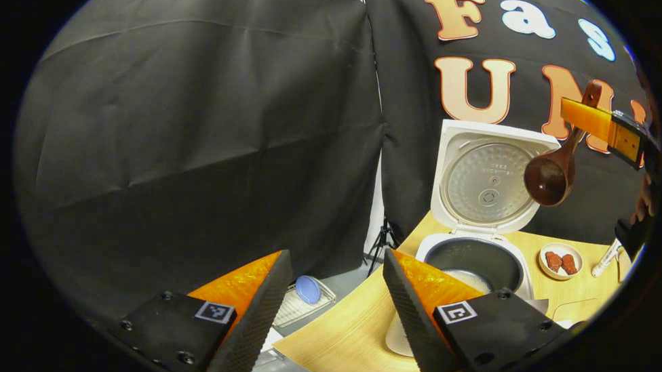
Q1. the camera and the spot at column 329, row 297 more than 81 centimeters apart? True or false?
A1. true

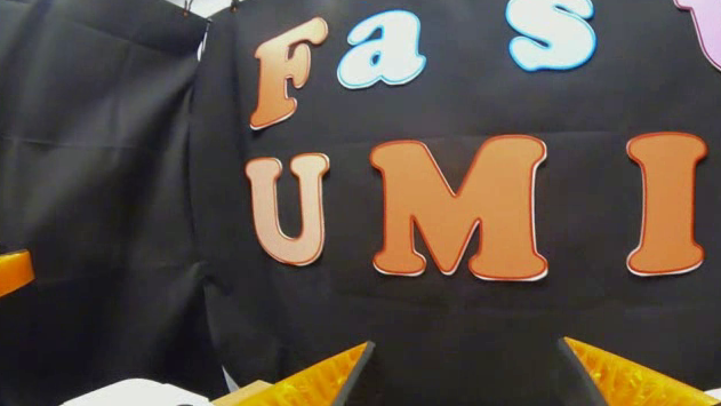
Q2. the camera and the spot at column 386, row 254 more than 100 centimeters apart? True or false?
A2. false

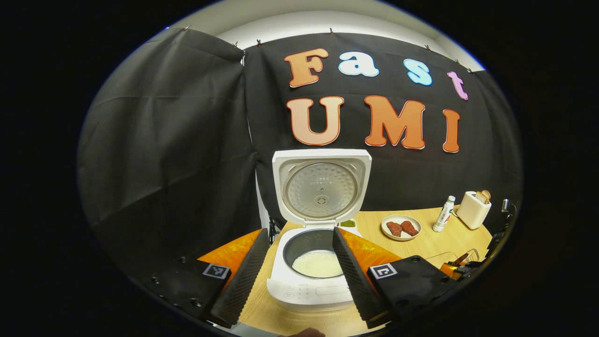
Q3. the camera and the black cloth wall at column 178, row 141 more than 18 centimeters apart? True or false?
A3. true

